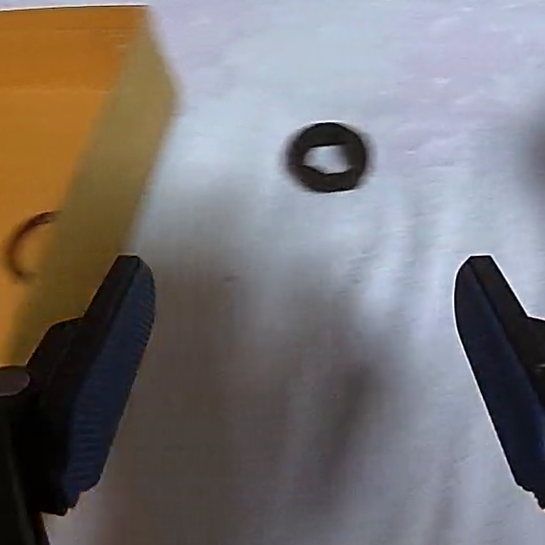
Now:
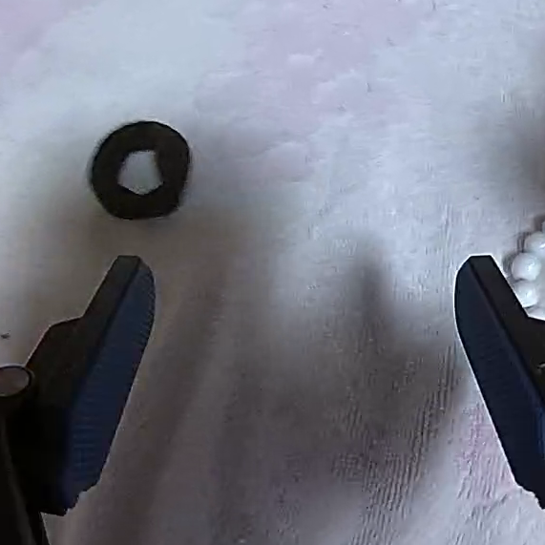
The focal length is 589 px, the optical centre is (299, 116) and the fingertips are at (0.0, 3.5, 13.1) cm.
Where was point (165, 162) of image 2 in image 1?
[349, 153]
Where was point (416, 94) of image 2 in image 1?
[528, 107]
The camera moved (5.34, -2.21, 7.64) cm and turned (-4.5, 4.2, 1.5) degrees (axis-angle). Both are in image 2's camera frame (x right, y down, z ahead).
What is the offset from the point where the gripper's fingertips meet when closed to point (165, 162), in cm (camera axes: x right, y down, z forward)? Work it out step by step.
In image 1: (349, 153)
Lens distortion: small
Corrected for the turn = (349, 153) rotated by (4.5, -4.2, -1.5) degrees = (306, 106)
Disparity in x = 306 - 165 = 141 px
Pixels from centre = 306 - 299 = 7 px
Depth = (focal length × move right - pixels from centre × move ahead) / disparity = (589 × 5.34 - 7 × 7.64) / 141 = (3145.26 - 53.48) / 141 = 3091.78 / 141 = 21.9 cm
Right of the camera = (x - centre x) × depth / focal length = (165 - 299) × 21.9 / 589 = -5.0 cm
Down from the camera = (y - centre y) × depth / focal length = (162 - 116) × 21.9 / 589 = 1.7 cm
Offset = (right, down, depth) - fingertips = (-5.0, 1.7, 21.9) - (0.0, 3.5, 13.1) = (-5.0, -1.8, 8.8) cm
Would closing now pinch that exact spot? no
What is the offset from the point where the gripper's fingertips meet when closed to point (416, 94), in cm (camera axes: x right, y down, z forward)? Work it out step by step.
In image 1: (528, 107)
Lens distortion: too large to triangulate
Depth by eye ≈ 22.9 cm
Right of the camera = (x - centre x) × depth / focal length = (416 - 299) × 22.9 / 589 = 4.5 cm
Down from the camera = (y - centre y) × depth / focal length = (94 - 116) × 22.9 / 589 = -0.9 cm
Offset = (right, down, depth) - fingertips = (4.5, -0.9, 22.9) - (0.0, 3.5, 13.1) = (4.5, -4.4, 9.8) cm
Would closing now pinch that exact spot? no
